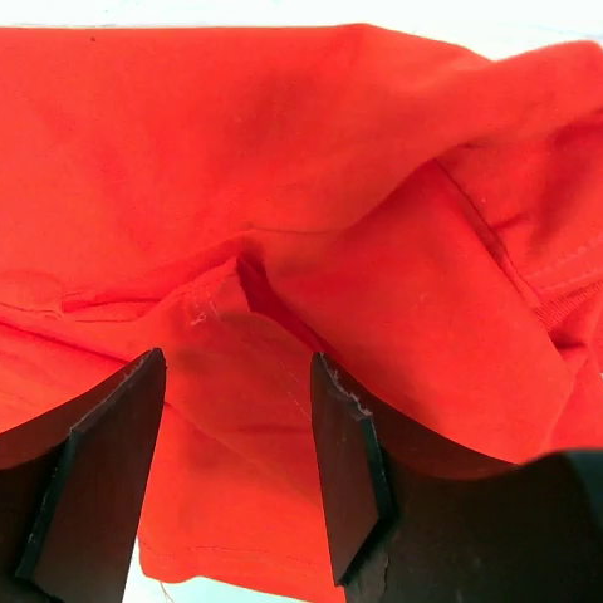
What is the fingertip distance to the cloth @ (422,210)?
Options: 11.3 inches | 2.8 inches | 5.6 inches | 22.4 inches
2.8 inches
